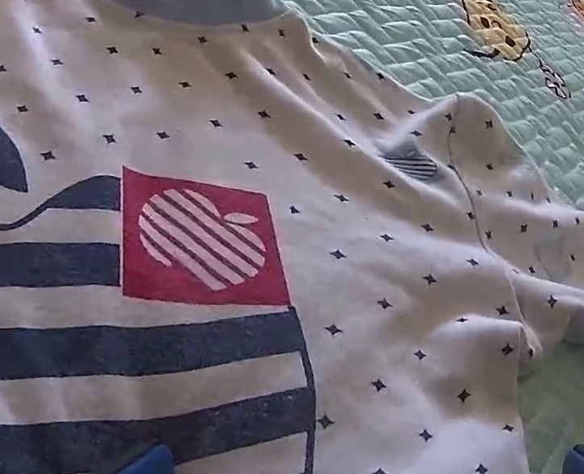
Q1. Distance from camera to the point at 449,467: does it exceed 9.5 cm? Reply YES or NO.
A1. YES.

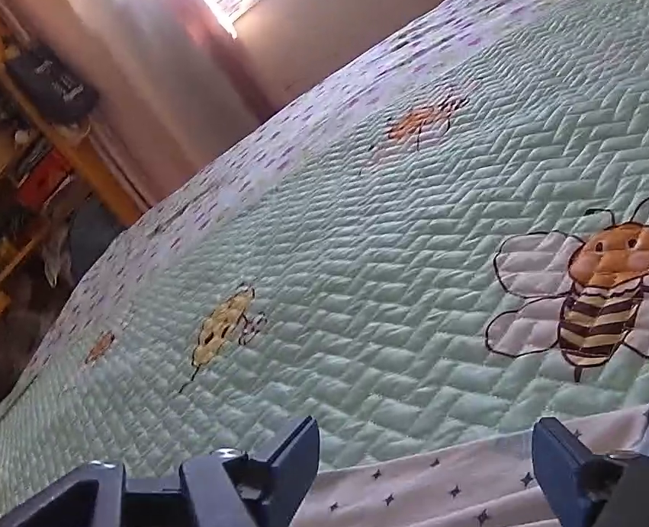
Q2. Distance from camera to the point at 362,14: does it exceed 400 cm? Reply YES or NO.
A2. NO.

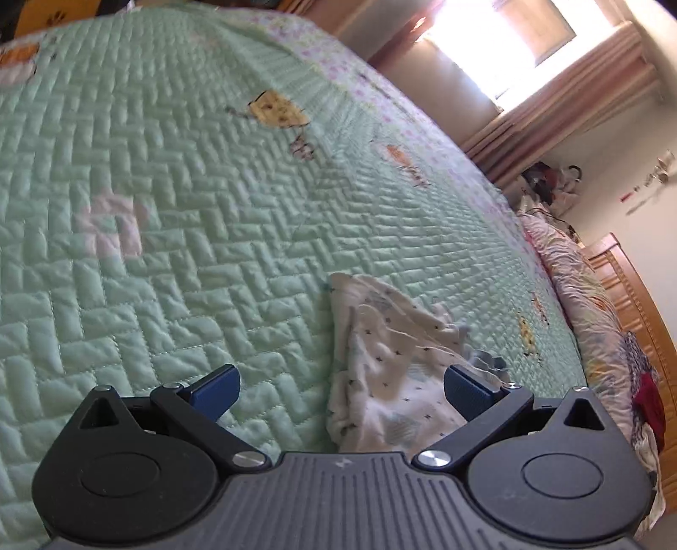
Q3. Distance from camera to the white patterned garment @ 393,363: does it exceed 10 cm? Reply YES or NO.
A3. YES.

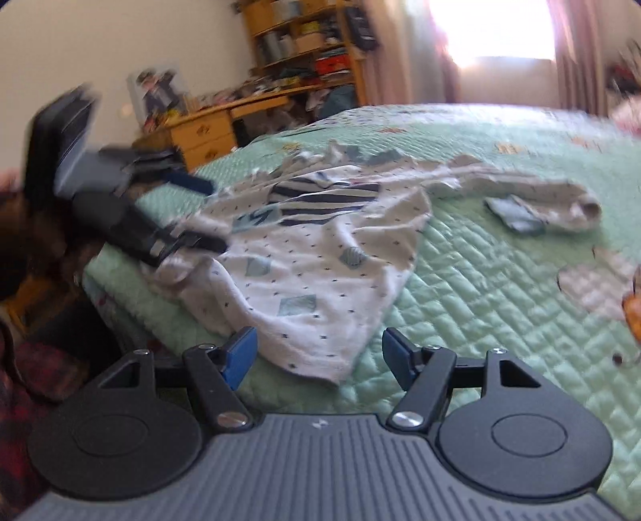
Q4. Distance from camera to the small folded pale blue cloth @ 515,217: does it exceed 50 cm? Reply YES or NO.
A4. NO.

